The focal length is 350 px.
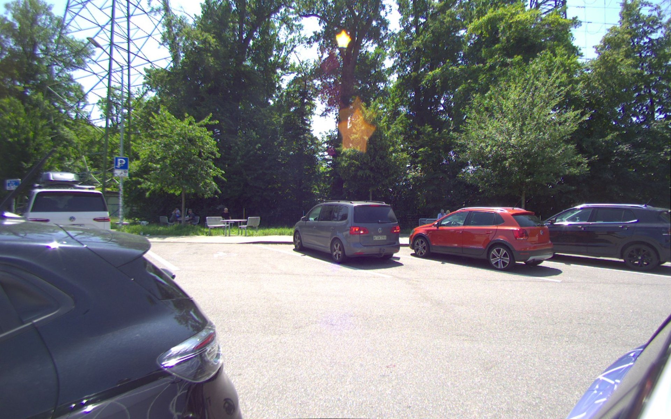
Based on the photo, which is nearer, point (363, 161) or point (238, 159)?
point (363, 161)

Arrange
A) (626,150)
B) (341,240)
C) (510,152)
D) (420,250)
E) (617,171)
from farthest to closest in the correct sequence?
(617,171), (626,150), (510,152), (420,250), (341,240)

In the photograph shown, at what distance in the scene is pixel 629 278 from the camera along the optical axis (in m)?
7.28

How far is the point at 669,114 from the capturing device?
2273cm

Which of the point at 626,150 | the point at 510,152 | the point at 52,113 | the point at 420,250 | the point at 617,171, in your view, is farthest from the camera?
the point at 52,113

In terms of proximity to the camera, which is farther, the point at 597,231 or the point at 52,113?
the point at 52,113

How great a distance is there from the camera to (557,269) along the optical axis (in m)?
8.21

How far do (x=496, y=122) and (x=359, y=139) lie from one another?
711cm

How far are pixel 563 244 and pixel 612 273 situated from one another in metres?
1.99

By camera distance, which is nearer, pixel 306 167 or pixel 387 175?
pixel 387 175

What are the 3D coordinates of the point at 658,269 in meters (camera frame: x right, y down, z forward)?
(7.88, 1.49, 8.35)

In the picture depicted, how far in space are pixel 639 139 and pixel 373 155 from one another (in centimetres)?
1512

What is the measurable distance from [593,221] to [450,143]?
1851 centimetres

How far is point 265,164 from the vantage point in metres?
26.9

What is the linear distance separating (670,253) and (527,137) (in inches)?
355

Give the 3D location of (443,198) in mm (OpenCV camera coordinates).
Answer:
(8096, -491, 24927)

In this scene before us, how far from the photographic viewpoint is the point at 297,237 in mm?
11543

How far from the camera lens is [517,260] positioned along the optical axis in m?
8.04

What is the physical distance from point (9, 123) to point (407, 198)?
3153 centimetres

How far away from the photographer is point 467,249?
900 cm

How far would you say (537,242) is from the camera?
26.5 feet

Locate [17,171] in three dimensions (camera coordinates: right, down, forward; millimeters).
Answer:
(-23838, -2450, 26354)

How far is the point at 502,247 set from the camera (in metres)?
8.25
